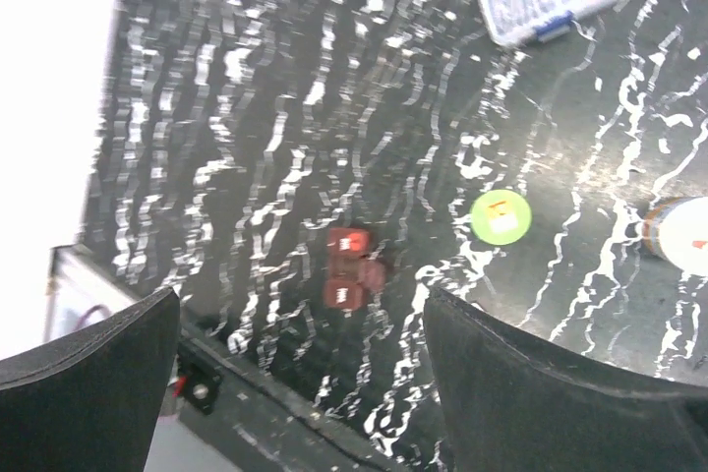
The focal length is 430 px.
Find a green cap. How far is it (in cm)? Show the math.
Position in the image: (501, 211)
Edge pixels: (501, 190), (501, 245)
Span in the image = 245 − 190 = 55 px
True span ≈ 4.9 cm
Depth = focal length × true span / span in the image = 430 × 4.9 / 55 = 38.3 cm
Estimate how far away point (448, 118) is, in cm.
40.8
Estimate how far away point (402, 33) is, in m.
0.42
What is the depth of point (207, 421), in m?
0.61
